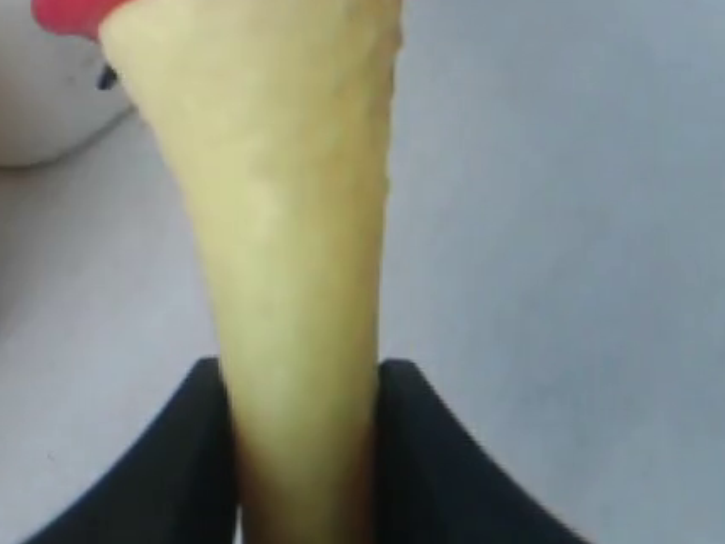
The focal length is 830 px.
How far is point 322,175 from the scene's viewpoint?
0.292ft

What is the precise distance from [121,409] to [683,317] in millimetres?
234

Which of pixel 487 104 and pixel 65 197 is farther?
pixel 487 104

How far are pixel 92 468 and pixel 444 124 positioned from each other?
220 mm

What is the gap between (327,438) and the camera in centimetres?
9.6

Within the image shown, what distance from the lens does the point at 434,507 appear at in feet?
0.263

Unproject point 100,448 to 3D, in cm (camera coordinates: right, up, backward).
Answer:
(-9.5, -6.3, -30.3)

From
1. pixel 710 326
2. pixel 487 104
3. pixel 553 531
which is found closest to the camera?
pixel 553 531

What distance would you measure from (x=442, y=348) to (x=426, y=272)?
35 mm

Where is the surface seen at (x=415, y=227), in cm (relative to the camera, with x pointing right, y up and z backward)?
(2.3, 2.0, -36.9)

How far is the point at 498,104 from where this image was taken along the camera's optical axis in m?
0.411

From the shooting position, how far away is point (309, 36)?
0.272 ft

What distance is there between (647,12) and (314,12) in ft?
1.390

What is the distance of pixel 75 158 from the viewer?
1.179 feet

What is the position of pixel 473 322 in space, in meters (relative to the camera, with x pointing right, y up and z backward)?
(0.045, -0.021, -0.352)

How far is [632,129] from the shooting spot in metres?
0.415

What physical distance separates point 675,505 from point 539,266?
0.340 feet

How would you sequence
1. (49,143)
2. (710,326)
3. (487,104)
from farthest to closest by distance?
(487,104) > (710,326) > (49,143)

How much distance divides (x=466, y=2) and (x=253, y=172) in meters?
0.386

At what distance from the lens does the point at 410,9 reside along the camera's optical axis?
435 mm

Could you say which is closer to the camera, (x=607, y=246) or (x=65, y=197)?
(x=65, y=197)

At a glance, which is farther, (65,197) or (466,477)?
(65,197)

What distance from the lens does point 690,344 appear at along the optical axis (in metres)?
0.363
